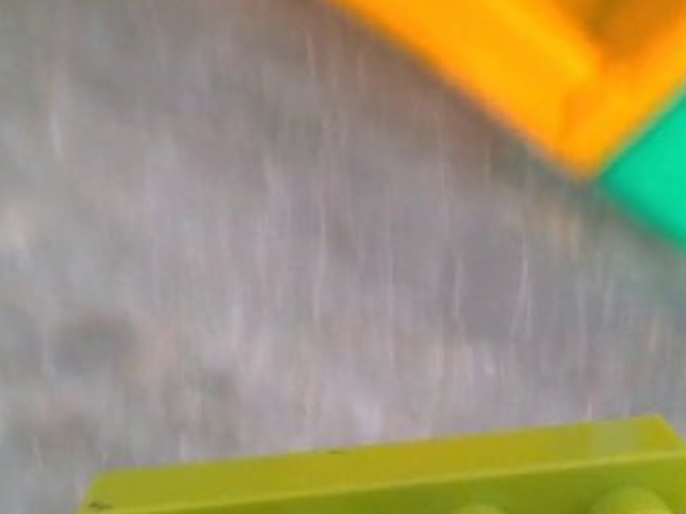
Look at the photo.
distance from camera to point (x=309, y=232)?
24.8 cm

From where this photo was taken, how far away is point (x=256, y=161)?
24.6 cm

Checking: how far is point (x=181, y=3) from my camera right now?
24.5 cm

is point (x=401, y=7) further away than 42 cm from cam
no

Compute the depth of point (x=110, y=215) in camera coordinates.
23.2 cm

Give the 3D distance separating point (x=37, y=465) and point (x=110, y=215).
6.9 cm

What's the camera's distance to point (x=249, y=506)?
8.1 cm

